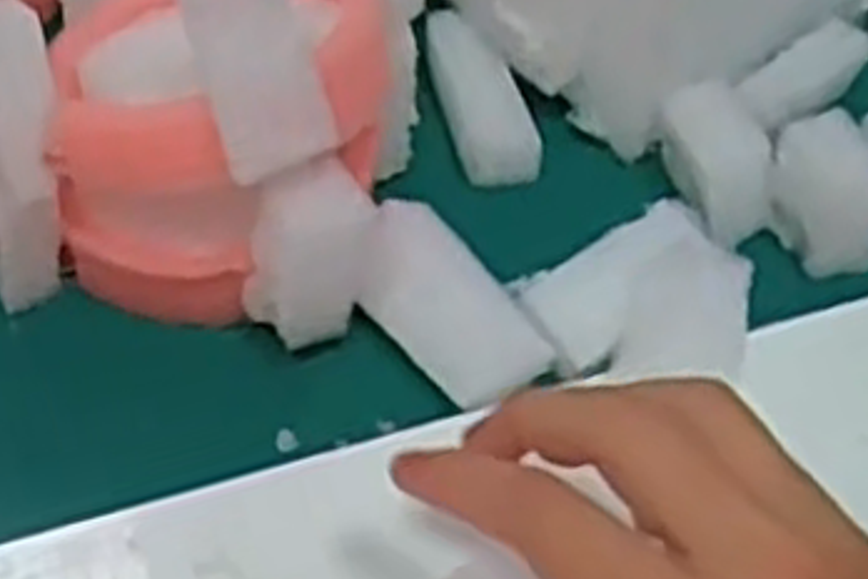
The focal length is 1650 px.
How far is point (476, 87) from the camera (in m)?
0.537
